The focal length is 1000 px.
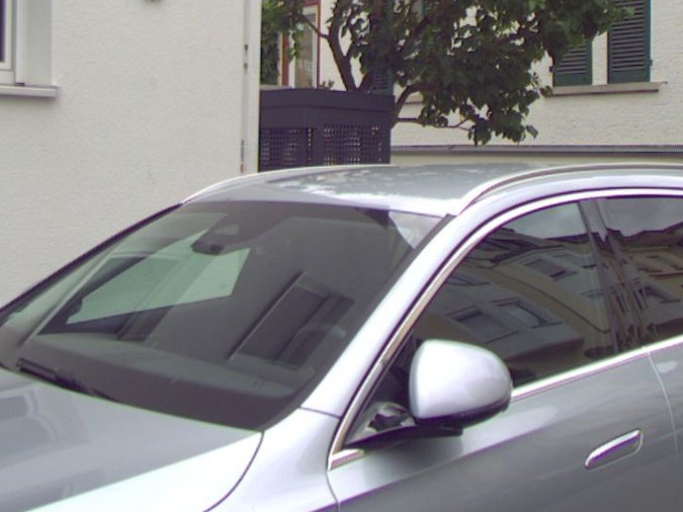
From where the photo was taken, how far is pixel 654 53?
1207 cm

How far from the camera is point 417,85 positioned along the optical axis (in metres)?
8.43

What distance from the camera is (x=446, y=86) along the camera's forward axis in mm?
8402

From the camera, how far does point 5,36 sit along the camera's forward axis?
540 centimetres

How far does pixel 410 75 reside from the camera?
8129mm

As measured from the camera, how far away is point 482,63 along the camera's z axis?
25.9 feet

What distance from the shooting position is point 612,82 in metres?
12.5

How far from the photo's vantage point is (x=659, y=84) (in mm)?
12100
